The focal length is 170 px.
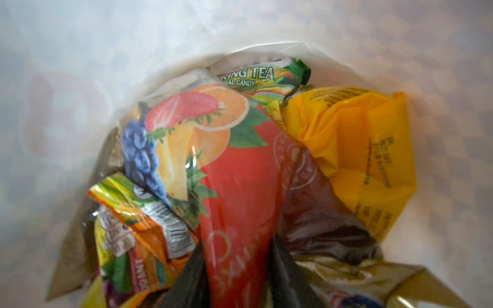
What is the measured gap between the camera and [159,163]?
0.305 ft

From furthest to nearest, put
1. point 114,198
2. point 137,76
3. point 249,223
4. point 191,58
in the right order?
point 191,58 > point 137,76 > point 114,198 > point 249,223

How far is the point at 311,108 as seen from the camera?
116 millimetres

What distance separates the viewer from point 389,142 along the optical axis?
4.01 inches

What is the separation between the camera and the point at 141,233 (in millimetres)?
94

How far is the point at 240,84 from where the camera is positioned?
0.165 metres

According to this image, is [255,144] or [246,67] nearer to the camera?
[255,144]

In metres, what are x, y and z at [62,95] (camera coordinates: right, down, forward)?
(-0.101, -0.028, 0.098)

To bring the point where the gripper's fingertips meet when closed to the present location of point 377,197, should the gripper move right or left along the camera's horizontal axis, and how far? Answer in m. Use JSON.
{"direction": "right", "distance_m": 0.082}

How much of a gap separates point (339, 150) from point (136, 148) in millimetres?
126

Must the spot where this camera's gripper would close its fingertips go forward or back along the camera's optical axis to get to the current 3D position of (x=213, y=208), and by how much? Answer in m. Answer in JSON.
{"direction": "back", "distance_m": 0.023}

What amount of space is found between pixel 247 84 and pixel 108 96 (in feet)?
0.362

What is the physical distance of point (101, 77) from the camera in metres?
0.113

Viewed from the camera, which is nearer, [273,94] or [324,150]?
[324,150]

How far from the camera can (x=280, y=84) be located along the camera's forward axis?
0.504 feet

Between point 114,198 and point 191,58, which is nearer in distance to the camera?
point 114,198

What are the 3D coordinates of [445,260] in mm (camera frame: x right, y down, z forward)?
(113, 57, 95)

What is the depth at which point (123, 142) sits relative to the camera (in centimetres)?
11.0

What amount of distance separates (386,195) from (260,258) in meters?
0.086

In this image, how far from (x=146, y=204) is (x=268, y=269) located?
2.82 inches

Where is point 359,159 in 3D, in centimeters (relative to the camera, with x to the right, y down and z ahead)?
(7.5, 0.7, 10.8)

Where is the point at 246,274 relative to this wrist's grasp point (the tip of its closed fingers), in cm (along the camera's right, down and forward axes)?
(0.2, -0.4, -2.7)

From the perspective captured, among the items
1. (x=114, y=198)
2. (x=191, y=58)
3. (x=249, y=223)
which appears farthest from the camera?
(x=191, y=58)

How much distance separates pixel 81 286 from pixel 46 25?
0.494 ft

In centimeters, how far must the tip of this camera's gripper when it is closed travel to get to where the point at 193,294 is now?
3.9

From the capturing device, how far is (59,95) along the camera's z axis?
0.316ft

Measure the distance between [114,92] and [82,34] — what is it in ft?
0.123
